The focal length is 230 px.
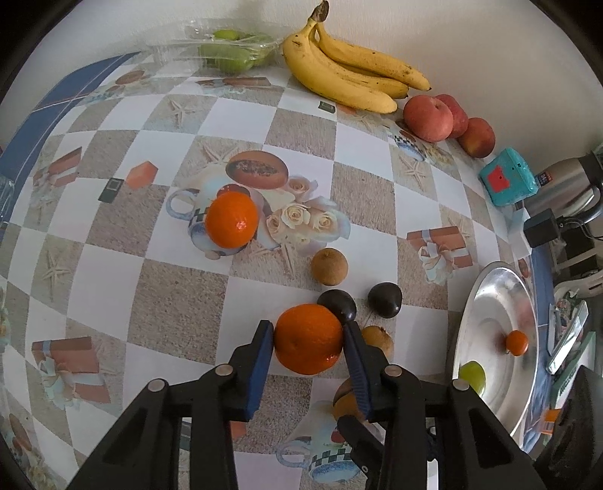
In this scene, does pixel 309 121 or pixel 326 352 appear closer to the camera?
pixel 326 352

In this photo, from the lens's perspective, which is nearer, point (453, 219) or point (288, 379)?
point (288, 379)

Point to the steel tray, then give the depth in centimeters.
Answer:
[490,302], 21.4 centimeters

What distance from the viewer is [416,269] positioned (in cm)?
19.4

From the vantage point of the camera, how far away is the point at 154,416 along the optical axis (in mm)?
49

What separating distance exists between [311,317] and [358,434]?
3.01 inches

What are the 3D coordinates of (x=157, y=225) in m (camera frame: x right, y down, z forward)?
(-0.111, -0.030, 0.146)

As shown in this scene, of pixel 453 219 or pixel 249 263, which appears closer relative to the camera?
pixel 249 263

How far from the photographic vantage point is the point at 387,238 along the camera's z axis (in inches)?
7.62

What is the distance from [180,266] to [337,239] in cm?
11.9

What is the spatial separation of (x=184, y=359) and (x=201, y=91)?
27.1 centimetres

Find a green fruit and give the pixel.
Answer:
[472, 375]

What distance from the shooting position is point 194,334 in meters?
0.134

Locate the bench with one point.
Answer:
(574, 288)

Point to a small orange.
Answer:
(517, 342)

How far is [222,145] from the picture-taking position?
0.580 feet

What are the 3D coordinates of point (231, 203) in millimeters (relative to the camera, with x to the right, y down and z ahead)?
(-45, -37, 132)

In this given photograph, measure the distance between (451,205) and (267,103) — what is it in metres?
0.245

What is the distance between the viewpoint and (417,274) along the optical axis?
19.3cm

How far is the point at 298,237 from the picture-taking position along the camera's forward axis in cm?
17.3

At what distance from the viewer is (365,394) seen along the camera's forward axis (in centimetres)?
7.3
